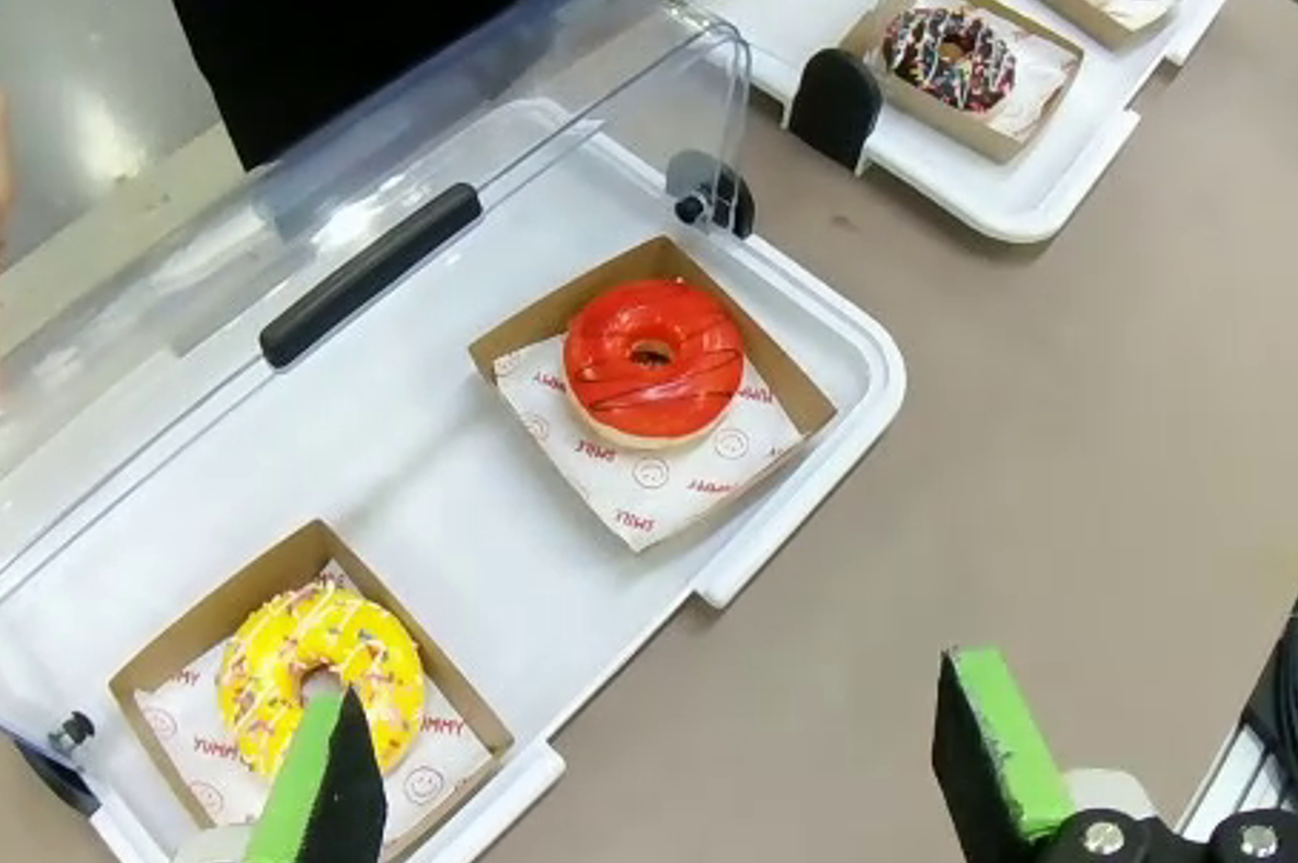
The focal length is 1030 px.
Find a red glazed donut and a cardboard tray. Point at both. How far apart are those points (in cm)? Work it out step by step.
Red glazed donut: at (653, 352), depth ≈ 53.1 cm
Cardboard tray: at (295, 558), depth ≈ 46.4 cm
Difference across the image ≈ 19.5 cm
Depth difference = 53.1 − 46.4 = 6.7 cm
Total distance = √(difference across the image² + depth difference²) = √(19.5² + 6.7²) = 20.6 cm
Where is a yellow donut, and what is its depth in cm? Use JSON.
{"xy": [310, 630], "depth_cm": 43.3}
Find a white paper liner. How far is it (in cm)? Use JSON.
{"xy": [647, 495], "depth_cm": 50.6}
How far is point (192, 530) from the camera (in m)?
0.488
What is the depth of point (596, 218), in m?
0.594
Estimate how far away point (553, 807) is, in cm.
43.3
